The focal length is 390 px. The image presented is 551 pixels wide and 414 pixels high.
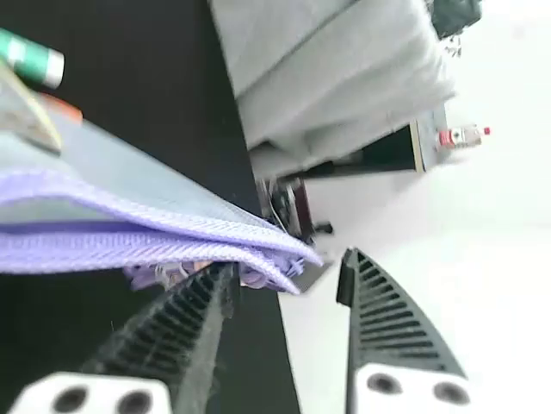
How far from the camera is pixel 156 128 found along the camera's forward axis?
430 millimetres

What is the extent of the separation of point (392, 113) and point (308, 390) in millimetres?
613

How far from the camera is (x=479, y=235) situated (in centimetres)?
141.2

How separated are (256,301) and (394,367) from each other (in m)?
0.468

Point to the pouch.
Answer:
(129, 216)

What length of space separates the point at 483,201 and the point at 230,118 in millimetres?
1375

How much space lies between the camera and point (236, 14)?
502 millimetres

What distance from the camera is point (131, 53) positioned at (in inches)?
16.35

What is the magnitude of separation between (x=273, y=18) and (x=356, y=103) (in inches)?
8.16

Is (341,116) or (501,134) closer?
(341,116)

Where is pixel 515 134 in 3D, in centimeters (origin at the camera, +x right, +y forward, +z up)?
(95.9, 153.7, 26.8)

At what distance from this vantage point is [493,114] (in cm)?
157.7

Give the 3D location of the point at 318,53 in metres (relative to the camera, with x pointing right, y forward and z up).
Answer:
(0.065, 0.525, 0.199)

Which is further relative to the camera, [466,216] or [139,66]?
[466,216]

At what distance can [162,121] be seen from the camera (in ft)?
1.438

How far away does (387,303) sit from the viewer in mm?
107

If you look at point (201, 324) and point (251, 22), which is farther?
point (251, 22)

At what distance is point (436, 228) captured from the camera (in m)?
1.634
